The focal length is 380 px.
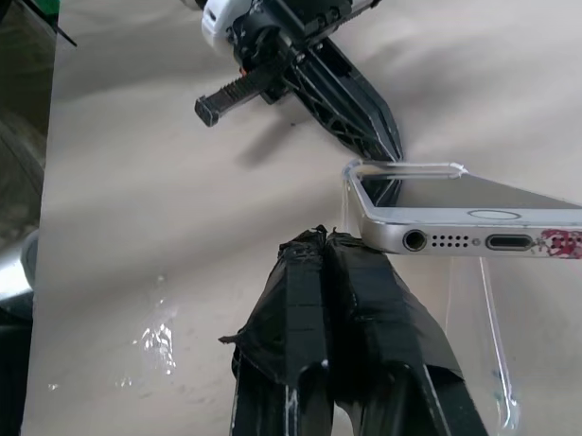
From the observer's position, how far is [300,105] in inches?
8.63

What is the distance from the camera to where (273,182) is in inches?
7.76

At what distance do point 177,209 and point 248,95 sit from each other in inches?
2.76

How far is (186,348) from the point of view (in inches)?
6.46

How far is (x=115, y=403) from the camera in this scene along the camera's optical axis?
15.6 cm

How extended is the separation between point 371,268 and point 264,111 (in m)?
0.165

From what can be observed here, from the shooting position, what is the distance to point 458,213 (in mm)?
96

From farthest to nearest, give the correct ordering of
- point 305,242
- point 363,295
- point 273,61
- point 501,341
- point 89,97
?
point 89,97 → point 273,61 → point 501,341 → point 305,242 → point 363,295

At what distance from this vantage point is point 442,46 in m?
0.222

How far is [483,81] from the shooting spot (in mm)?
207

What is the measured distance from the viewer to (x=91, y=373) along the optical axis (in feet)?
0.536

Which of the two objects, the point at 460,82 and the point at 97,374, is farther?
the point at 460,82

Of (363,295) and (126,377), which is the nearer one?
(363,295)

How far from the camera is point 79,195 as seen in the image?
21.2 centimetres

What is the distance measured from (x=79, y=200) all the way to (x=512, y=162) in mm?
231

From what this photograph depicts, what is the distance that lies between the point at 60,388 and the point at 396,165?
7.33 inches

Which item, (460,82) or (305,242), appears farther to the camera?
(460,82)

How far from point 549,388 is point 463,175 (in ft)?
0.279

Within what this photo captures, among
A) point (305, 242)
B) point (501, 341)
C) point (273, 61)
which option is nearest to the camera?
point (305, 242)

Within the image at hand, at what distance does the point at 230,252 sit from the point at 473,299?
0.361 ft

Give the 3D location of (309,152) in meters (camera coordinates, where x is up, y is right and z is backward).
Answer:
(0.035, 0.010, -0.202)

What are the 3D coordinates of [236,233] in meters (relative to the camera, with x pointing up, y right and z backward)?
(-0.008, -0.027, -0.187)

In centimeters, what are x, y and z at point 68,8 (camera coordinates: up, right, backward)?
(17.4, -18.5, -30.3)
